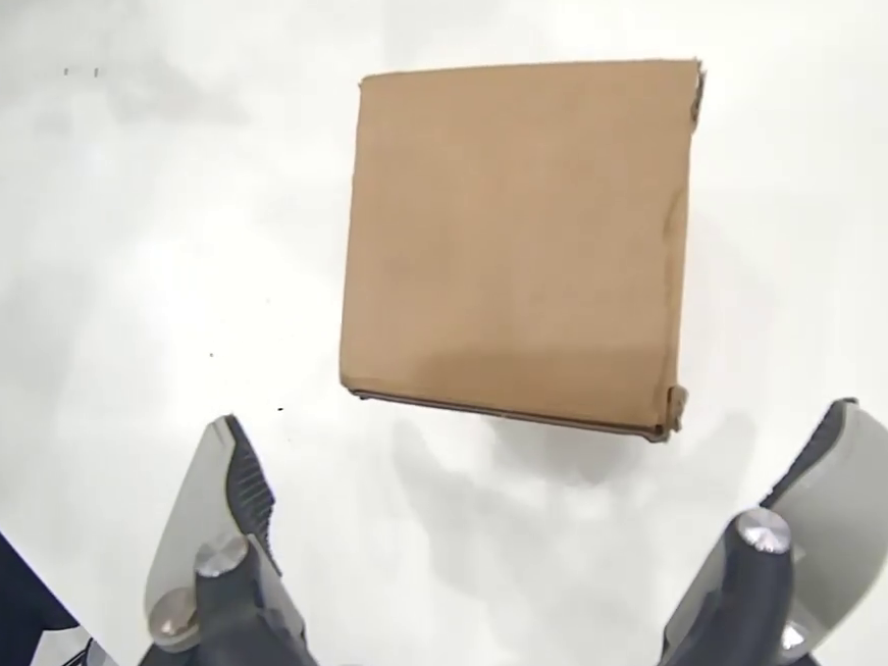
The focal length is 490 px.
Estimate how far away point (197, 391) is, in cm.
22.8
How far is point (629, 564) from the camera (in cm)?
19.0
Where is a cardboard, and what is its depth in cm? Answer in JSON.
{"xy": [517, 231], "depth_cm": 10.1}
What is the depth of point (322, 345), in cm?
21.3
